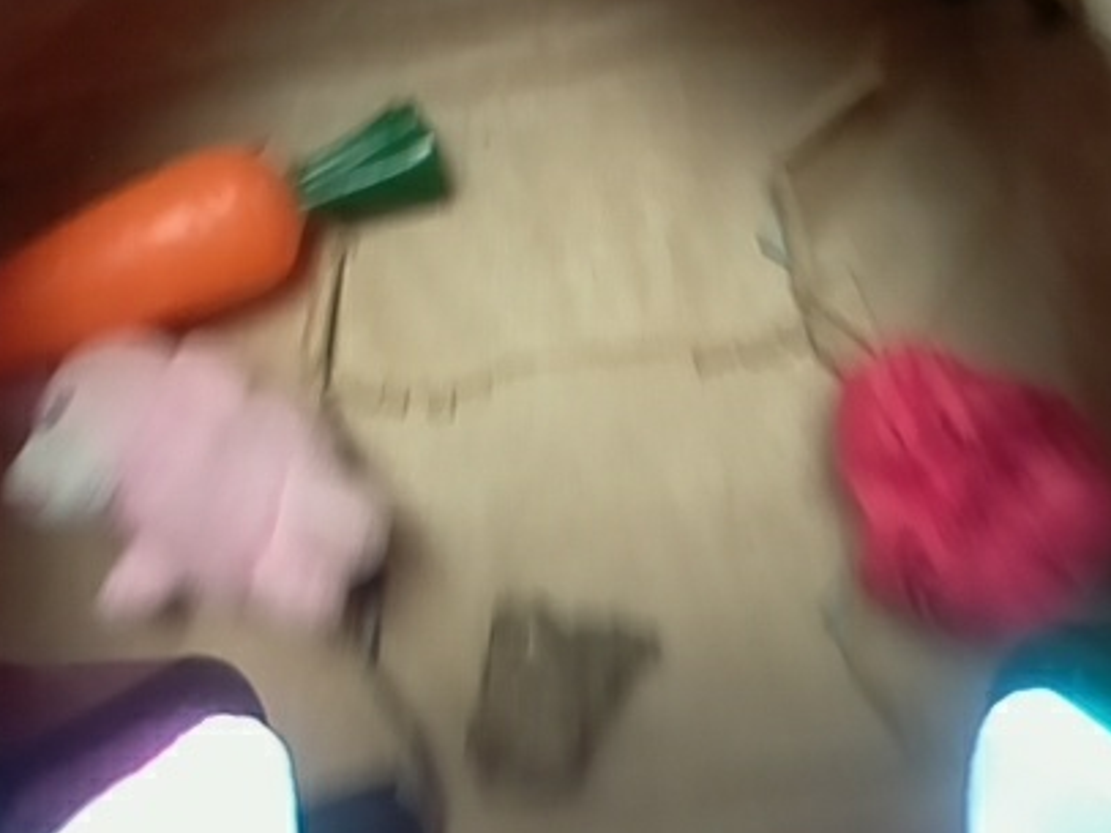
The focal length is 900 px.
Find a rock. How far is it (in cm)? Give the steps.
Position in the image: (555, 689)
Opposite edges: (539, 798), (580, 612)
Apparent span = √((580 - 539)² + (798 - 612)²) = 190 px
Physical span ≈ 3.6 cm
Depth = focal length · physical span / apparent span = 900 · 3.6 / 190 = 17.1 cm
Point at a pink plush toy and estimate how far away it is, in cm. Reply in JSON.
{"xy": [214, 495], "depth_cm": 16.1}
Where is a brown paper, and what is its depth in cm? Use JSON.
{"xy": [585, 279], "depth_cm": 19.4}
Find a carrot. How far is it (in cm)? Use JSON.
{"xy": [129, 263], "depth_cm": 17.8}
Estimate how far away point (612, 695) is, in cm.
17.4
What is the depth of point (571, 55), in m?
0.199
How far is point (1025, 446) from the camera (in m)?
0.143
